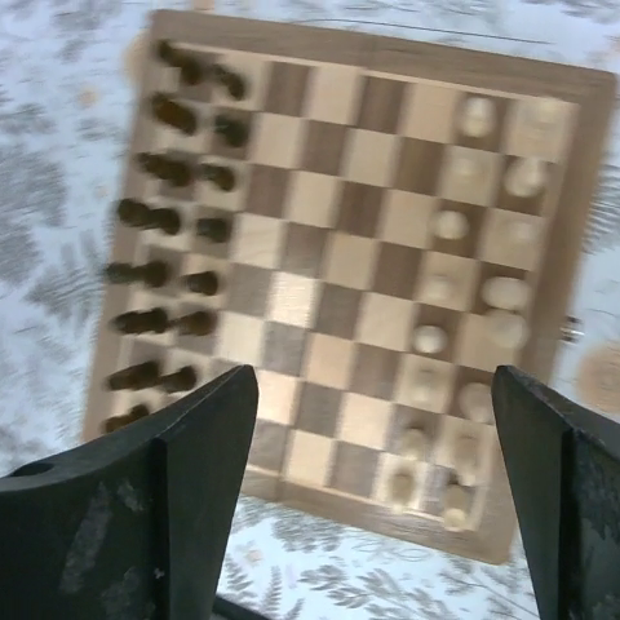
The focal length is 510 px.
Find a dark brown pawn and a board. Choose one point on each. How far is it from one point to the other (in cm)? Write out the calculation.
Dark brown pawn: pixel (144, 375), depth ≈ 30.6 cm
Board: pixel (388, 194), depth ≈ 29.5 cm
Gap across the image ≈ 18.3 cm
Depth gap = 30.6 - 29.5 = 1.1 cm
Total distance = sqrt(gap across the image^2 + depth gap^2) = sqrt(18.3^2 + 1.1^2) = 18.3 cm
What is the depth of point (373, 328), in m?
0.30
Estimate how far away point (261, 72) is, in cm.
30.3
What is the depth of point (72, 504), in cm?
6.3
